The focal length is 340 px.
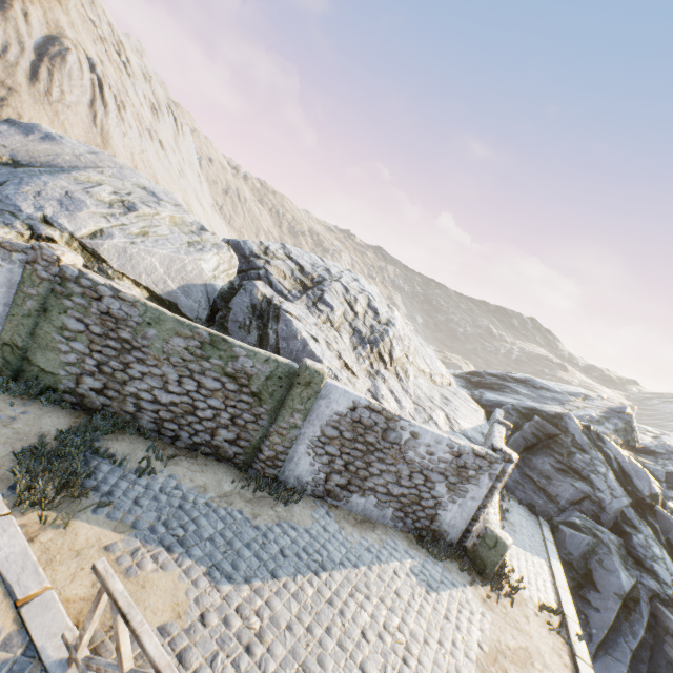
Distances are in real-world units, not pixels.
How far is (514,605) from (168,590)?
8.45 meters

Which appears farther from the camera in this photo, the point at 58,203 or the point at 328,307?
the point at 328,307

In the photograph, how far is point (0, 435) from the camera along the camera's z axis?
6238 millimetres

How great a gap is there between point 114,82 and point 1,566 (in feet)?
149

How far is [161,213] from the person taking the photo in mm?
11648

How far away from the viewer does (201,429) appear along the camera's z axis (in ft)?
27.2

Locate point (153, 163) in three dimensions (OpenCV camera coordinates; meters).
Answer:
(-19.82, -18.68, 36.34)

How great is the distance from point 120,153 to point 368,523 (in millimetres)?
36566

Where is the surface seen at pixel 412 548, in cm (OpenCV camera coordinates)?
(200, 555, 881)

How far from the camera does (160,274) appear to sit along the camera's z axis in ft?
33.1

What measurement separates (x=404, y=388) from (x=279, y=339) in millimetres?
7095

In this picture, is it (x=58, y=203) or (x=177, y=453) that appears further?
(x=58, y=203)

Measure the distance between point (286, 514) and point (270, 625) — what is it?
2534 mm

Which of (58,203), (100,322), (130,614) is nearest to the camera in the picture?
(130,614)

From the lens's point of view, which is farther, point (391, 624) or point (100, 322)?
point (100, 322)

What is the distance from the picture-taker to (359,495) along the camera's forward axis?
900 centimetres

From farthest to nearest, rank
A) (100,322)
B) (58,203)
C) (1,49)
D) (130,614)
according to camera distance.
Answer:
(1,49)
(58,203)
(100,322)
(130,614)

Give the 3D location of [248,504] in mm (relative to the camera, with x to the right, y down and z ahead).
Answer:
(-1969, 3762, 7547)

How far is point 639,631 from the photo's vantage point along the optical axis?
1203 cm

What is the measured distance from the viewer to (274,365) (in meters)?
8.12

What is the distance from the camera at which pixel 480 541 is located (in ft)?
30.2

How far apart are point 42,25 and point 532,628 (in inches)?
1907

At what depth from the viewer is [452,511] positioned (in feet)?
30.8
